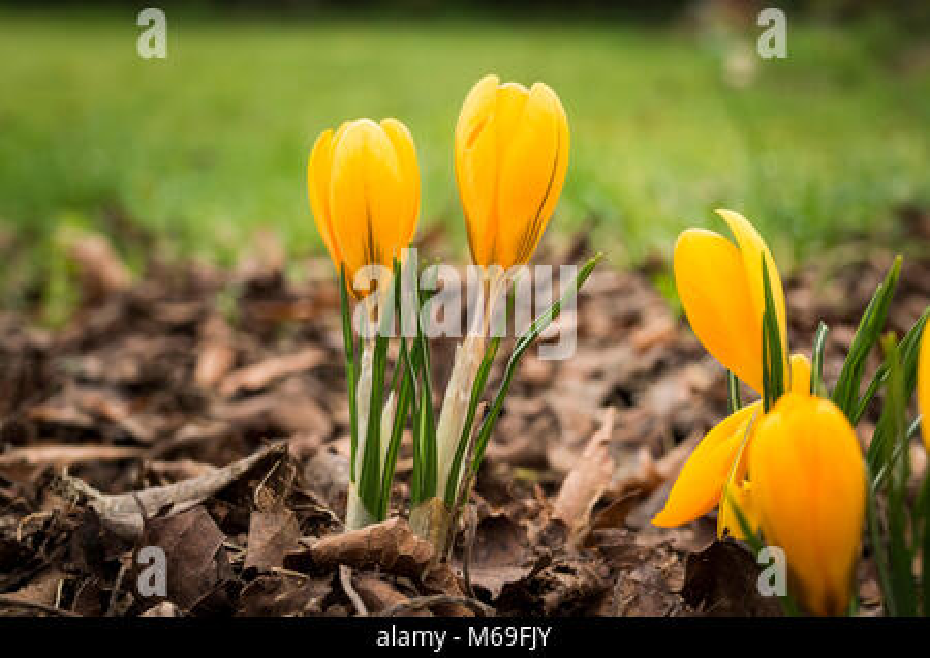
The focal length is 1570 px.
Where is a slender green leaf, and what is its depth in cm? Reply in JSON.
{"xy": [517, 359], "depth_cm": 34.3}
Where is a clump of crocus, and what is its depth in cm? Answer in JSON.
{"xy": [383, 230], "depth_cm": 34.0}
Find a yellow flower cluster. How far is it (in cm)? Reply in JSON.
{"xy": [778, 443], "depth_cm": 29.5}
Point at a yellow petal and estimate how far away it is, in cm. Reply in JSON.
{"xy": [811, 497], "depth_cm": 29.4}
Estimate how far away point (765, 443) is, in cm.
29.7
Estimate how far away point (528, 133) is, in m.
0.328
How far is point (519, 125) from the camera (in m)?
0.330
